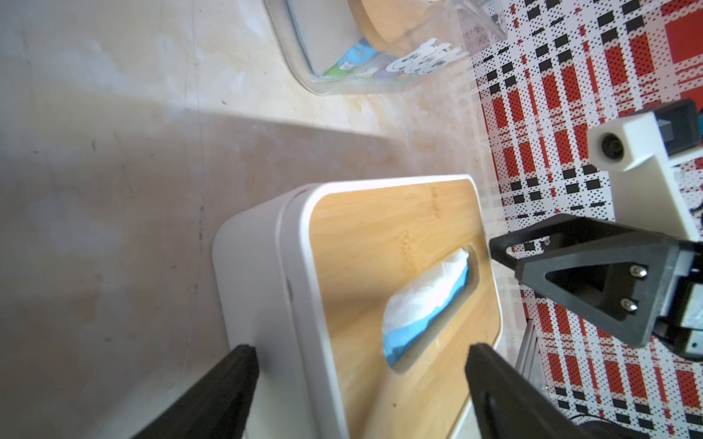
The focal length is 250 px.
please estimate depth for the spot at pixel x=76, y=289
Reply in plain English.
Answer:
The spot at pixel x=76, y=289 sits about 9.0cm away.
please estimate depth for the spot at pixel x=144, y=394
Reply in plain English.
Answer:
The spot at pixel x=144, y=394 sits about 9.9cm away.
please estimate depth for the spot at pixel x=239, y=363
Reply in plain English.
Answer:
The spot at pixel x=239, y=363 sits about 8.5cm away.
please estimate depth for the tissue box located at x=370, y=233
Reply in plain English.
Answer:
The tissue box located at x=370, y=233 sits about 10.2cm away.
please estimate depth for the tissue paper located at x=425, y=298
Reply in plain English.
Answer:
The tissue paper located at x=425, y=298 sits about 13.1cm away.
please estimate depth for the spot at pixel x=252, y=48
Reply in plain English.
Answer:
The spot at pixel x=252, y=48 sits about 15.5cm away.
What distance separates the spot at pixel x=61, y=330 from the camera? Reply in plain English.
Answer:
I'd estimate 8.7cm.
